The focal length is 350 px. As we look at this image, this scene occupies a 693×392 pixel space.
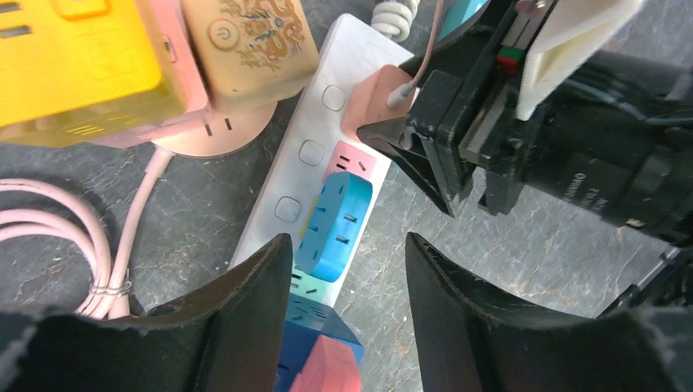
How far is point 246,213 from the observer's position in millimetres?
261

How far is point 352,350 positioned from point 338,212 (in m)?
0.07

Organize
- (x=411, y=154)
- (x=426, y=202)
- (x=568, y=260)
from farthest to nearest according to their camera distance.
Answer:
(x=568, y=260), (x=426, y=202), (x=411, y=154)

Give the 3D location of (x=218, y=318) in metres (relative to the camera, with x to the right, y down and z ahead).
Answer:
(-0.026, 0.023, 0.068)

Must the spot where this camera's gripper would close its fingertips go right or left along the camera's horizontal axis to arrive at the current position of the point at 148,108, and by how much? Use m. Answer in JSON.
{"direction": "left", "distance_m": 0.074}

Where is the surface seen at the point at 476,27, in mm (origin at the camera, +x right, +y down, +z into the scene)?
(52, -71, 148)

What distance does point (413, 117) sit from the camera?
4.42 inches

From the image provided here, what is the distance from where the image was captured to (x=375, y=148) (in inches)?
8.73

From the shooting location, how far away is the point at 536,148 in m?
0.13

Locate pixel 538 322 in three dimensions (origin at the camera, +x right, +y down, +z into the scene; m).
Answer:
(0.032, 0.021, 0.060)

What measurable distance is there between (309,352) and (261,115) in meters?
0.15

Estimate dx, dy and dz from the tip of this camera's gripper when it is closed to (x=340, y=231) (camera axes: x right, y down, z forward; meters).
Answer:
(-0.005, 0.001, 0.049)

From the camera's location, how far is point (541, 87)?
0.10m

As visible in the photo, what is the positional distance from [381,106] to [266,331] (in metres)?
0.15

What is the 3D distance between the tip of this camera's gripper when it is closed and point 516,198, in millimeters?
78

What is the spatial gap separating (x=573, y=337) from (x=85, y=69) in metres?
0.13

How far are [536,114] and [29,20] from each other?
0.493ft

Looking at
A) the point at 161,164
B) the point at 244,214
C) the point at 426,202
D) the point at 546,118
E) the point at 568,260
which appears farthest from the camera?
the point at 568,260

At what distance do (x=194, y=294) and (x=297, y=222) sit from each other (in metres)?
0.15

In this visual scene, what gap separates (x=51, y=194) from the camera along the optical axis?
0.21m

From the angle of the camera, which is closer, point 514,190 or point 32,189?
point 514,190

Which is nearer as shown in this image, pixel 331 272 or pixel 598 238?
pixel 331 272

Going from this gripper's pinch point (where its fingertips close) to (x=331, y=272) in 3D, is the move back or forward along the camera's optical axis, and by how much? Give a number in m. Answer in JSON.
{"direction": "forward", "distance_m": 0.047}

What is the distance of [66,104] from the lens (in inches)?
3.99

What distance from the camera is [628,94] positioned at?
0.11 metres

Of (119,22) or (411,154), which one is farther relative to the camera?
(411,154)

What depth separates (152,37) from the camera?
0.381ft
